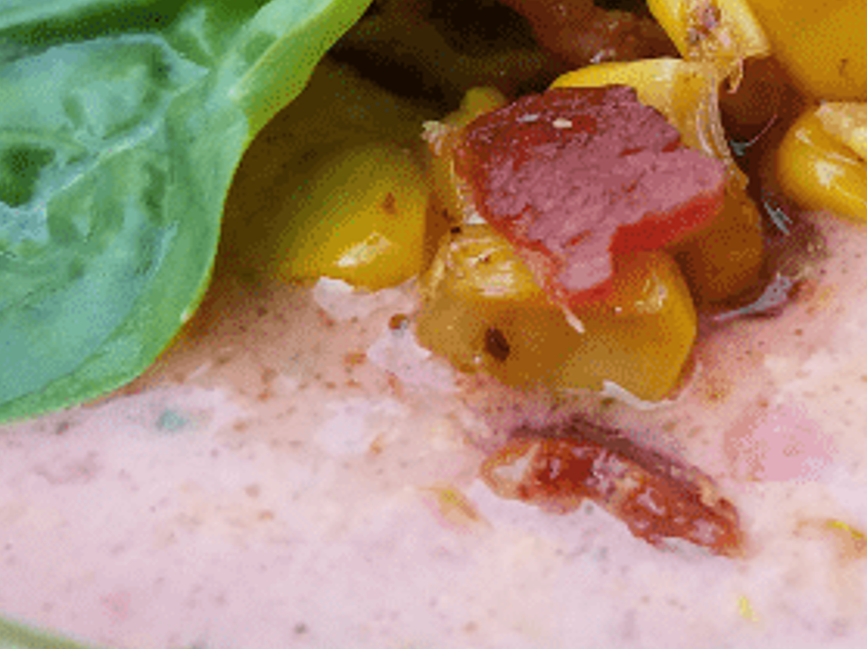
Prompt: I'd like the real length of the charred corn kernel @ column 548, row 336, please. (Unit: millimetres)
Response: 11 mm

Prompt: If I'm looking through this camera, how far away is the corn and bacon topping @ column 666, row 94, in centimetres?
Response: 12.2 cm

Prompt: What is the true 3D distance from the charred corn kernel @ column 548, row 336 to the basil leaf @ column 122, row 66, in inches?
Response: 0.8 in

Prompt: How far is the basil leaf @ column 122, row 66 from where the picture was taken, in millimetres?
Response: 125 mm

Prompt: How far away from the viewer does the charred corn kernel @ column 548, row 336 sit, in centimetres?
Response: 12.0 cm

